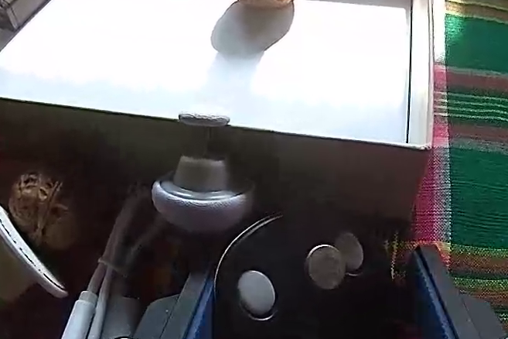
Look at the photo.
(1) In terms of the image's left and right, which way does the grey knob go to reach the woven ball?
[A] right
[B] left
Solution: B
(2) Is the grey knob narrower than a width of 5 centimetres?
[A] Yes
[B] No
Solution: A
